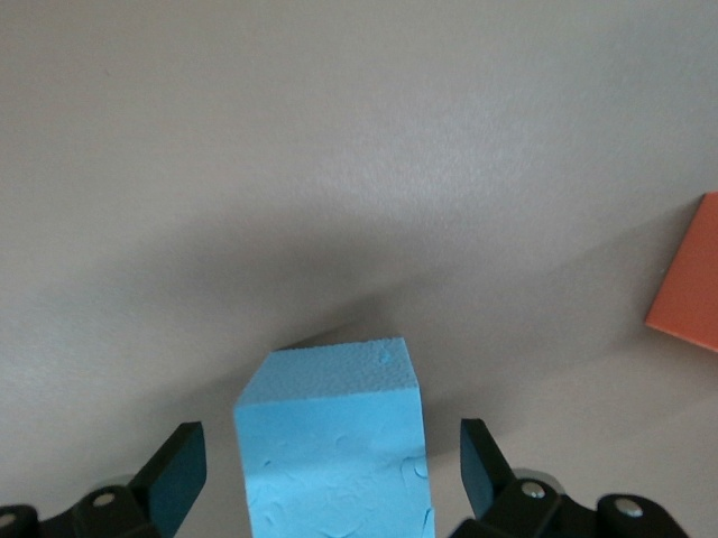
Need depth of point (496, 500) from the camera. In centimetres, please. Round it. 10 cm.
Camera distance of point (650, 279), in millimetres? 190 mm.
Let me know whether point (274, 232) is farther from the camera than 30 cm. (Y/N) N.
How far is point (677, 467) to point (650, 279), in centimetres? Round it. 9 cm.
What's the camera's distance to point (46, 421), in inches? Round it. 8 in.
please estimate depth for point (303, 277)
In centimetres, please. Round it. 19 cm.
